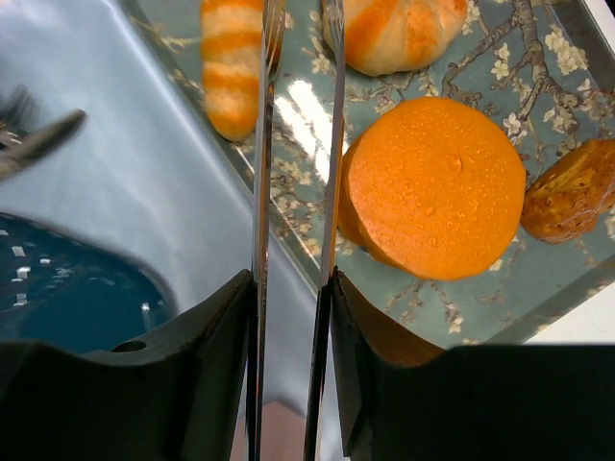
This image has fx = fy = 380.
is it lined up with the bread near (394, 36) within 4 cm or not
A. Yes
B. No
B.
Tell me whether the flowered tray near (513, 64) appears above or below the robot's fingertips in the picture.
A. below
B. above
B.
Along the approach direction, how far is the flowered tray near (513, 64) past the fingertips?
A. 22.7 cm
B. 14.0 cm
A.
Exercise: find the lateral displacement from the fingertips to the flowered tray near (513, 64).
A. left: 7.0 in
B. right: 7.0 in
B.
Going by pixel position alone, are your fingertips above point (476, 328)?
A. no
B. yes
B.
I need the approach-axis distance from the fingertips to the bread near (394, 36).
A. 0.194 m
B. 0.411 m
A.
